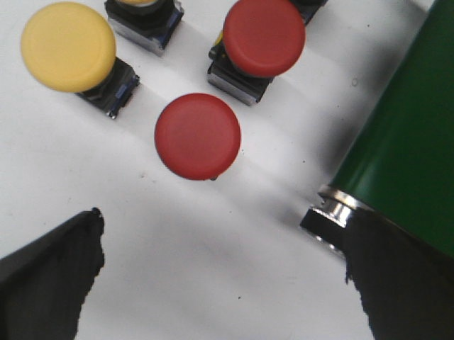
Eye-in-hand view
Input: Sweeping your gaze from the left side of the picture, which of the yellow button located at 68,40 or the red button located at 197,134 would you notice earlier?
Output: the yellow button
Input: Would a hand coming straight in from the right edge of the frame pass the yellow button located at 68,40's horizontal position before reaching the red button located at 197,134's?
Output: no
